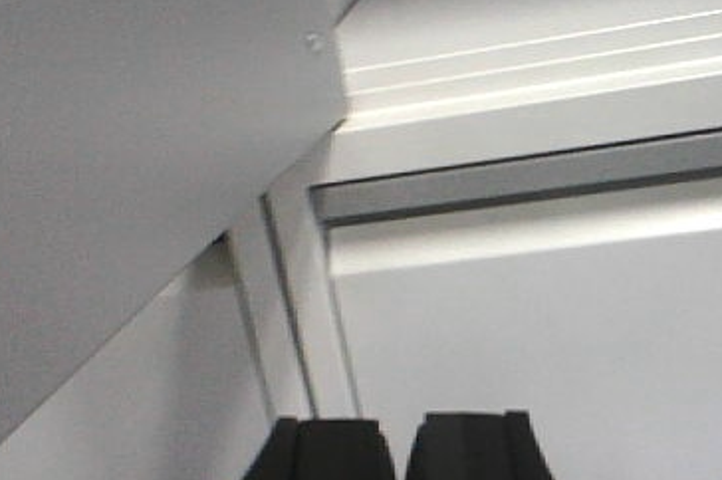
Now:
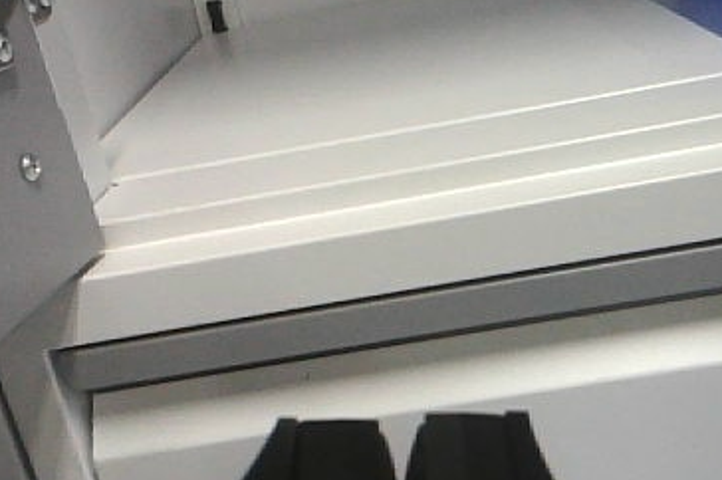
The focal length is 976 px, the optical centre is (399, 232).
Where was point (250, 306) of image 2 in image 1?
[457, 157]
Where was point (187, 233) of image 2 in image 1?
[407, 104]
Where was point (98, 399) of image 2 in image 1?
[335, 230]
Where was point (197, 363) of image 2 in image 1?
[413, 202]
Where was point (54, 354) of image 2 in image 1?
[310, 189]
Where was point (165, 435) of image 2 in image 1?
[384, 258]
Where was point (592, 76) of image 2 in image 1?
out of view
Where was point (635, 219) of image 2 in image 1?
out of view
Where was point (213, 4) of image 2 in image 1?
out of view
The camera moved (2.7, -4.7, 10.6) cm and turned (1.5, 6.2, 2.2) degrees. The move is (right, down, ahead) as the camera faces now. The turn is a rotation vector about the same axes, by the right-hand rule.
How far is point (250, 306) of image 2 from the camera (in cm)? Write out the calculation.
Same point in image 1: (457, 157)
Lens distortion: small
Without the rotation = (457, 157) rotated by (-1.5, -6.2, -2.2) degrees = (349, 183)
Shift in y = 183 - 306 = -123 px
Pixels from centre = 183 - 232 = -49 px
Depth = (focal length * move down - pixels from centre * move ahead) / shift = (976 * (-4.7) - (-49) * 10.6) / (-123) = (-4587.2 - (-519.4)) / (-123) = -4067.8 / (-123) = 33.1 cm
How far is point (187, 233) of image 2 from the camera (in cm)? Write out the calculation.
Same point in image 1: (407, 104)
Lens distortion: small
Without the rotation = (407, 104) rotated by (-1.5, -6.2, -2.2) degrees = (297, 131)
Shift in x = 297 - 187 = 110 px
Pixels from centre = 297 - 399 = -102 px
Depth = (focal length * move right - pixels from centre * move ahead) / shift = (976 * 2.7 - (-102) * 10.6) / 110 = (2635.2 - (-1081.2)) / 110 = 3716.4 / 110 = 33.8 cm
